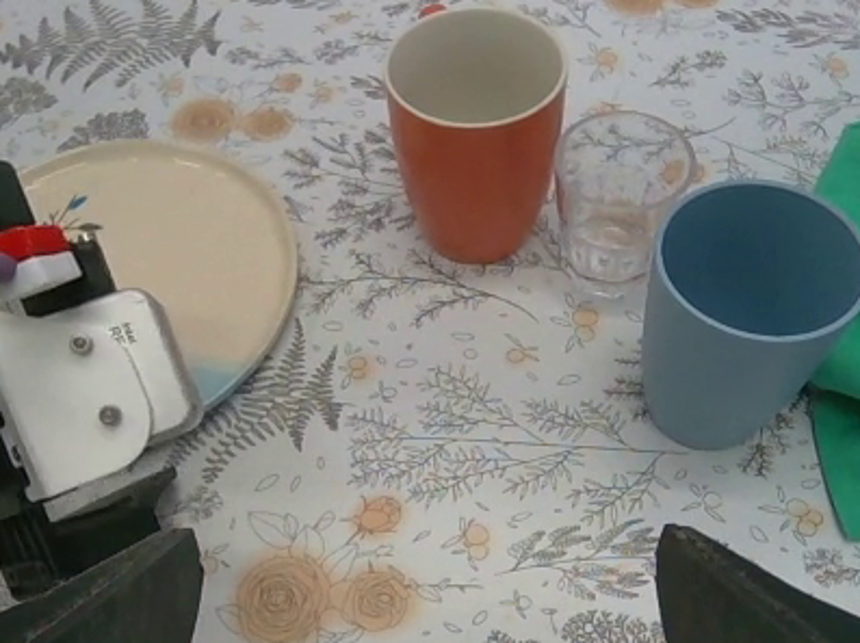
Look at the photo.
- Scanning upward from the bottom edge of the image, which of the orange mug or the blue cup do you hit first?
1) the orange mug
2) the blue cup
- 2
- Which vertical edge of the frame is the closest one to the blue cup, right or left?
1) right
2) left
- 1
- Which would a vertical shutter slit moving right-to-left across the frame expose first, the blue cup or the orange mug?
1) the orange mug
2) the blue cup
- 2
